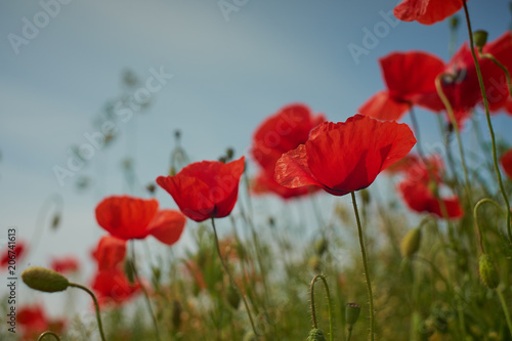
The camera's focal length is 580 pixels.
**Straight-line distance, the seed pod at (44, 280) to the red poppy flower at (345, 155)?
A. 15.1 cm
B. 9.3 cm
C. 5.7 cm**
A

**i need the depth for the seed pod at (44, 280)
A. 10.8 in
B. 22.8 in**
A

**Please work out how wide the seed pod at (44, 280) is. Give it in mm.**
10 mm

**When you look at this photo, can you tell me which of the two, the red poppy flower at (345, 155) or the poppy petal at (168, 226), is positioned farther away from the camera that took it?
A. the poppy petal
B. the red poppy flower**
A

